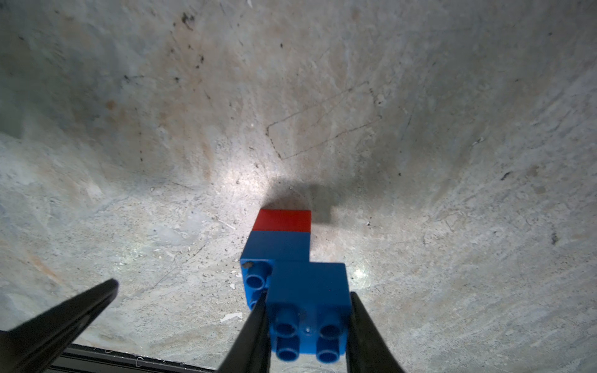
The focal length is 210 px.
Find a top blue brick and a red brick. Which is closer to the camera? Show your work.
Top blue brick: at (308, 287), depth ≈ 8.5 cm
Red brick: at (284, 221), depth ≈ 12.0 cm
Depths: 8.5 < 12.0
Answer: top blue brick
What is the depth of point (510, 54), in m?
0.09
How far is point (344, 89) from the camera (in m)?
0.10
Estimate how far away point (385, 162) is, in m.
0.12
